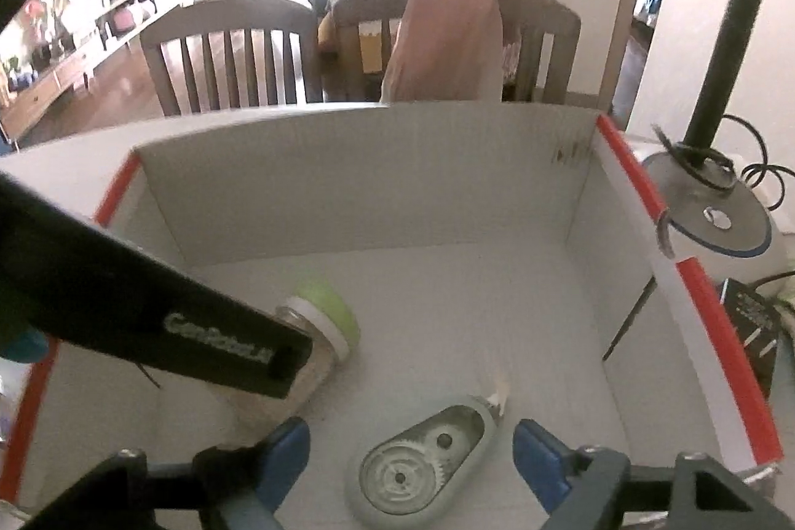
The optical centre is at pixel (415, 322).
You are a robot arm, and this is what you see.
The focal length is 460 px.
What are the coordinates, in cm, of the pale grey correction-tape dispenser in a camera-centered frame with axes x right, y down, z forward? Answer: (0.5, 7.3, 21.8)
